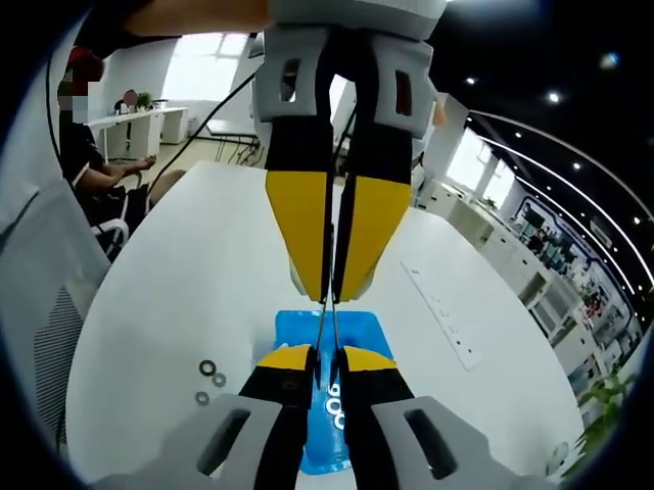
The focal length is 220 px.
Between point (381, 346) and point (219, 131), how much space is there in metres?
0.813

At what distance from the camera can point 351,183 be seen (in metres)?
0.070

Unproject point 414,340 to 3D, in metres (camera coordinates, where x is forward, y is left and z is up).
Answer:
(0.304, -0.135, -0.145)

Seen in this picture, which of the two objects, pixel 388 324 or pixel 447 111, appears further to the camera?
pixel 447 111

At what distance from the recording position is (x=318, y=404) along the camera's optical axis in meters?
0.183

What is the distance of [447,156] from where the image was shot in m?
3.778

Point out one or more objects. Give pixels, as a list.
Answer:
- thin tweezers (336, 333)
- seated person (97, 174)

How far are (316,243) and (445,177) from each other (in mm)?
5110

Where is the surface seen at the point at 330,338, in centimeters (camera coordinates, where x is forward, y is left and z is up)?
(25.9, -0.1, -11.4)

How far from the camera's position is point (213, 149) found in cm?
317.2

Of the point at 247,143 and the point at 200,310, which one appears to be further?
the point at 247,143

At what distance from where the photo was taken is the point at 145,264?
23.5cm

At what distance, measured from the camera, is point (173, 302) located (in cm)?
21.6

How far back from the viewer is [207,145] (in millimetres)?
3314

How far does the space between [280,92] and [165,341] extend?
0.256 meters

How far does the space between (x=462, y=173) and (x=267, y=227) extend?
17.771ft

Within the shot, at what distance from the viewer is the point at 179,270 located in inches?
10.18

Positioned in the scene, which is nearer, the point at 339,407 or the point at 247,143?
the point at 339,407
